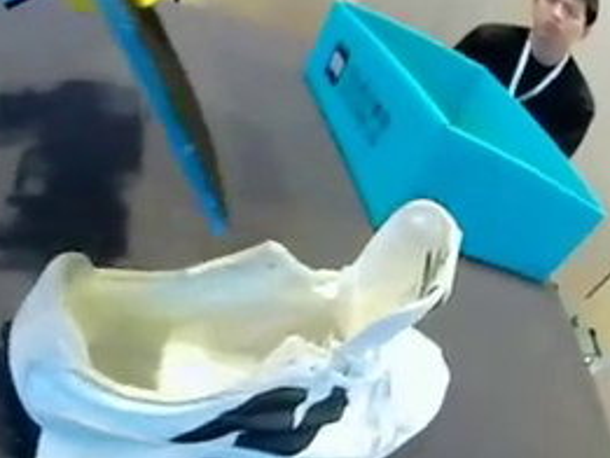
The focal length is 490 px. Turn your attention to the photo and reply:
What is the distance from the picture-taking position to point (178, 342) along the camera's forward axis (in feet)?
0.822

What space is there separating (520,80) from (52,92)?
1.384 m

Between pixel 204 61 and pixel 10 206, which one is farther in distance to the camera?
pixel 204 61

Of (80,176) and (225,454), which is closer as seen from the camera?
(225,454)

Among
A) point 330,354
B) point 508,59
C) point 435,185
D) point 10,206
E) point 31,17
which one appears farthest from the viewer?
point 508,59

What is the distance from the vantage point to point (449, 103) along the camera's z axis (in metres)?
0.846

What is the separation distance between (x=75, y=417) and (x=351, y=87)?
52.2cm

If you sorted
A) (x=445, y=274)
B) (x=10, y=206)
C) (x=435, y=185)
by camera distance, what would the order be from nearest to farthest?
(x=445, y=274) → (x=10, y=206) → (x=435, y=185)

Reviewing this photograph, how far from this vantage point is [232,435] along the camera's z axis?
23.5 centimetres

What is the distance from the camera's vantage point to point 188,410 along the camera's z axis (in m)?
0.199

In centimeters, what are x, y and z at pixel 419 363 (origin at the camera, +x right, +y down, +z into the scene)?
(8.0, 8.5, 32.0)

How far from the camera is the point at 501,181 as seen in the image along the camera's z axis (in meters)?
0.491

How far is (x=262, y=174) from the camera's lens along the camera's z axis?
504 millimetres

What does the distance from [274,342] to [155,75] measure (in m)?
0.189

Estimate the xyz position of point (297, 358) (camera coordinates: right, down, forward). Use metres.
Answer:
(-0.002, 0.057, 0.212)

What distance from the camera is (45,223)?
0.341m

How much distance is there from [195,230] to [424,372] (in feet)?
0.698

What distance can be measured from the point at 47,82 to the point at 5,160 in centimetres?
15.9

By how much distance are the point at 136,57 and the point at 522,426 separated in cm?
45.7

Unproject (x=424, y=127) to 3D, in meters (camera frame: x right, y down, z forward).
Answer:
(0.118, -0.102, 0.467)

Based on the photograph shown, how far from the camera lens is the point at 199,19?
31.80 inches

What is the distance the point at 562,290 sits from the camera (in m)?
2.271

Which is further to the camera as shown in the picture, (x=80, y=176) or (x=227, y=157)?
(x=227, y=157)
